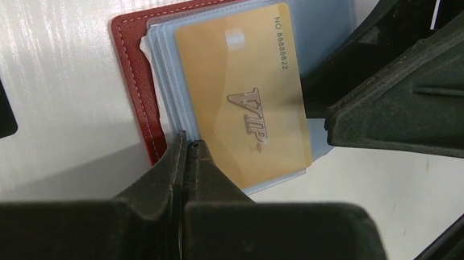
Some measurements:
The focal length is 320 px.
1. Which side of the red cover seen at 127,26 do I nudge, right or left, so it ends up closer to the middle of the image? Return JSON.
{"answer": "left"}
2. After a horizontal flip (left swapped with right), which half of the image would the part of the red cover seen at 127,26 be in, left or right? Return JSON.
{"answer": "right"}
